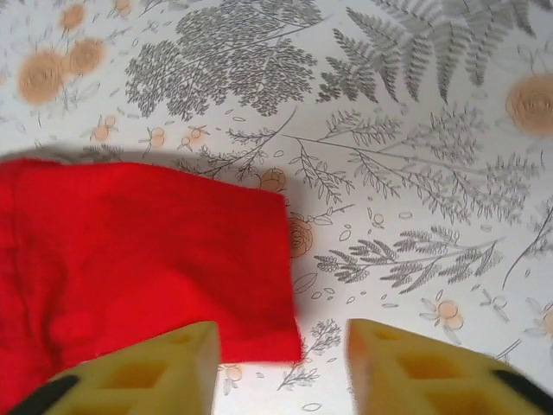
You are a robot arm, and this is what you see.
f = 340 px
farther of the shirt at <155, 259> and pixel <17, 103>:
pixel <17, 103>
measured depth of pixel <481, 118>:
210 millimetres
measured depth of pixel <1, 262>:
231 millimetres
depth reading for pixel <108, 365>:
68 millimetres
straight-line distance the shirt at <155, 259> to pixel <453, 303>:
180 millimetres
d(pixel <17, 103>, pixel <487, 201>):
358 millimetres
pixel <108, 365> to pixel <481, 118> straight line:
233 millimetres
